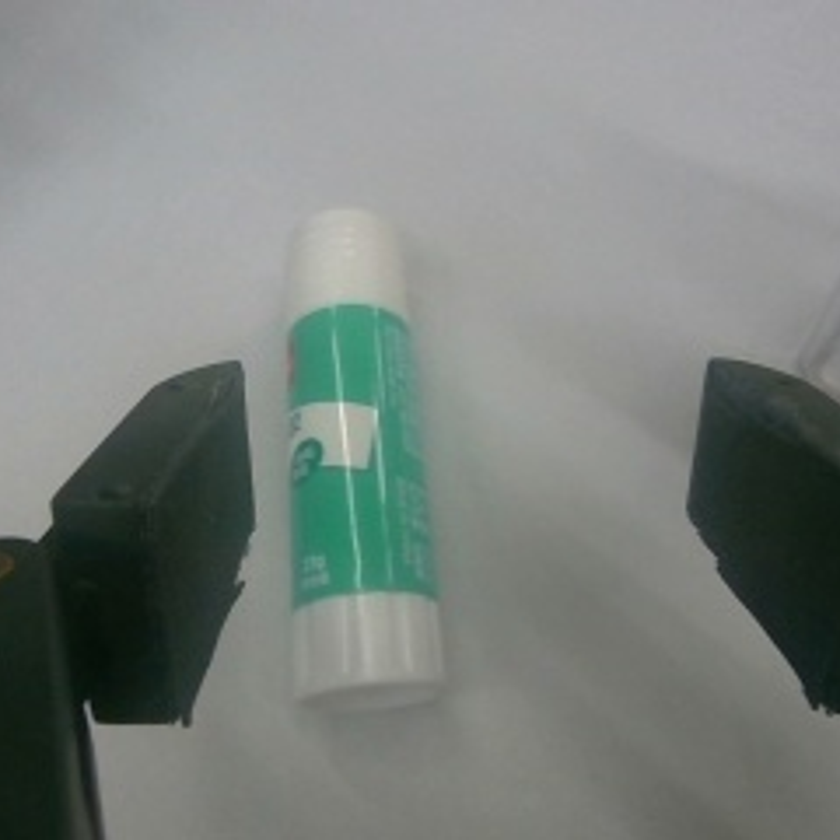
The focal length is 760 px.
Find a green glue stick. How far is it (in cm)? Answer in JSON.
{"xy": [365, 621], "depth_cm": 11.8}
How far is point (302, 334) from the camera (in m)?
0.147
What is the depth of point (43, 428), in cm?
17.3
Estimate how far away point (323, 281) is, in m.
0.152
